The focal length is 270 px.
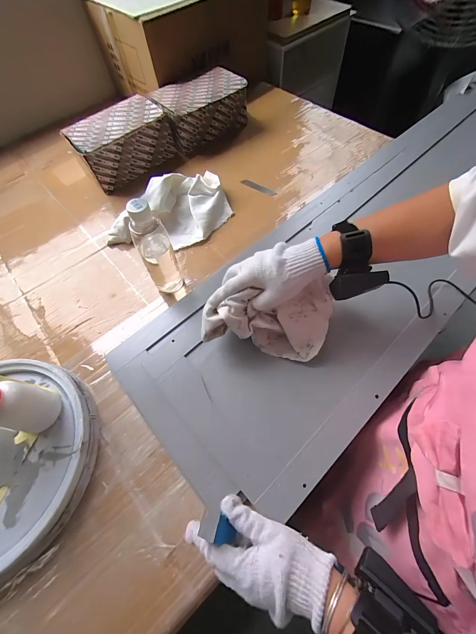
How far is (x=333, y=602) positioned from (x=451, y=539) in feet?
0.468

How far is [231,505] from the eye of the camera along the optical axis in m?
0.306

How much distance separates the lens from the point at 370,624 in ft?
0.762

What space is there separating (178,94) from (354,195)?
22.28 inches

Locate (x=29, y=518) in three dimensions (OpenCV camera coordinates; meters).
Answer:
(-0.274, 0.266, 0.359)

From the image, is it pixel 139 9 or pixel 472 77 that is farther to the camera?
pixel 472 77

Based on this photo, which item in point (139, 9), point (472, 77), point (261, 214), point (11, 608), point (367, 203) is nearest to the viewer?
point (11, 608)

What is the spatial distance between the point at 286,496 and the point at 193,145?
34.42 inches

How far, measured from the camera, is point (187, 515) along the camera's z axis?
14.61 inches

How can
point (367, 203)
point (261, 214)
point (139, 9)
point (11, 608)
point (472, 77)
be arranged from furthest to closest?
point (472, 77), point (139, 9), point (261, 214), point (367, 203), point (11, 608)

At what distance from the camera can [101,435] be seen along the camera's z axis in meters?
0.427

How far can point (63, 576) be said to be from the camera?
1.144 ft

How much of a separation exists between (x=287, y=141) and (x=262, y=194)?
24.2cm

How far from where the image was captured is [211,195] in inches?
25.46

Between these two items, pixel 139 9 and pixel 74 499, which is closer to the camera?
pixel 74 499

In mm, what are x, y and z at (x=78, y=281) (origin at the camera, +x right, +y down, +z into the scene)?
(-341, -75, 584)

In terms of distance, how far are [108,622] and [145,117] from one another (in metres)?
0.965

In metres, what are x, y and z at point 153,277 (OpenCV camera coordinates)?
(-0.165, -0.077, 0.534)

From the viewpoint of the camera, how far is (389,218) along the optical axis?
0.337m

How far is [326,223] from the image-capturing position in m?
0.565

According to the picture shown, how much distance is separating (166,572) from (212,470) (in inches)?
5.18

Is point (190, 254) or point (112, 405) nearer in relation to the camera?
point (112, 405)

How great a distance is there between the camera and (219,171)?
709mm
